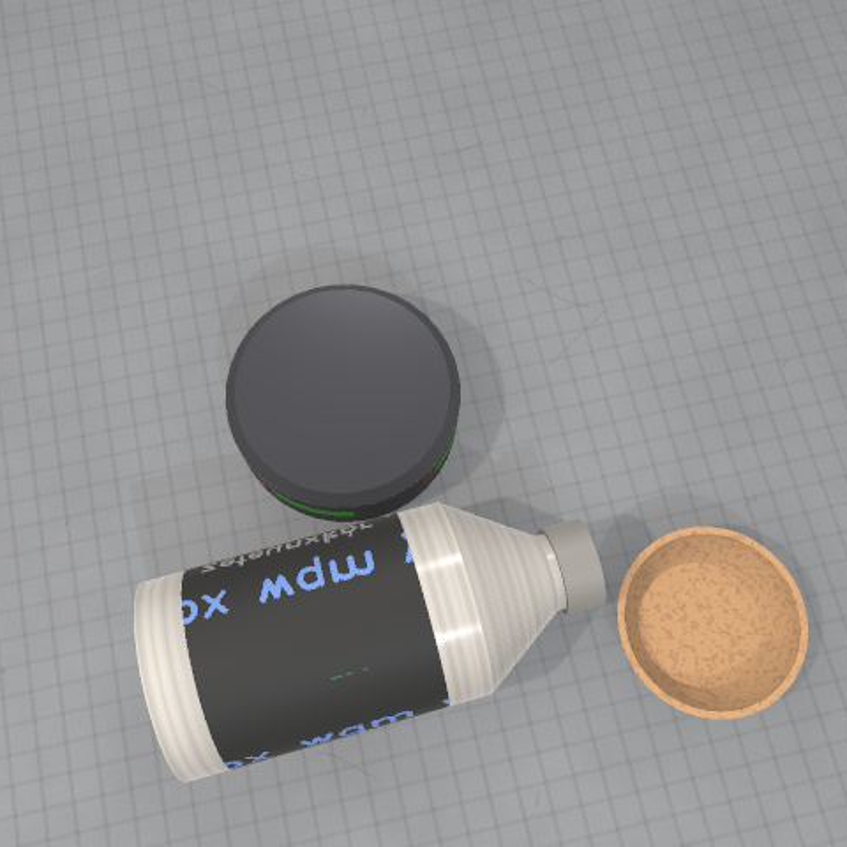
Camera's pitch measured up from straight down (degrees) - 17 deg
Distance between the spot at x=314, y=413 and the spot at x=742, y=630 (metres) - 0.174 metres
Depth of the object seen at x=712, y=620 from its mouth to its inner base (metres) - 0.015 metres
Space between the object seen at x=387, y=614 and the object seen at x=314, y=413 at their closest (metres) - 0.007 metres
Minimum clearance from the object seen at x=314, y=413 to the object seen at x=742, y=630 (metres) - 0.077 metres
